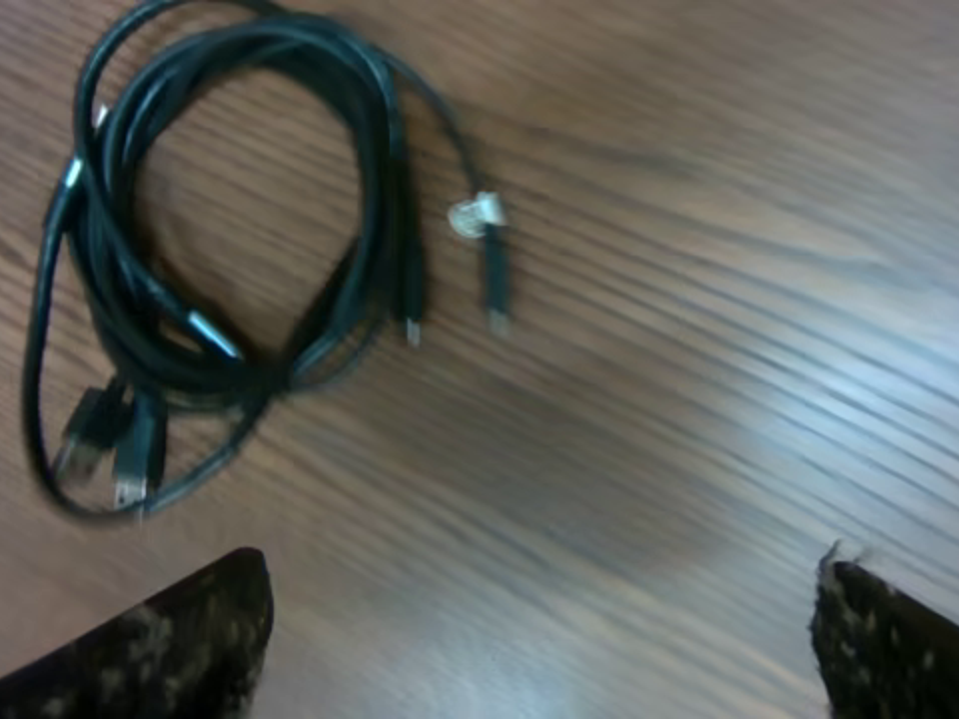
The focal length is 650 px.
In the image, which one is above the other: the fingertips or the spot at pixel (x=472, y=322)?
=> the spot at pixel (x=472, y=322)
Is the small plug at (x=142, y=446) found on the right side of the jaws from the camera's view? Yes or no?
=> no
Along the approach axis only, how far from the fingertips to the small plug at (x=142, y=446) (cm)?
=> 11.8
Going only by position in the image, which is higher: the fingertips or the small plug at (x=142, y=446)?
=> the small plug at (x=142, y=446)
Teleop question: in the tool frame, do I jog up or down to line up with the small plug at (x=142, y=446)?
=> down
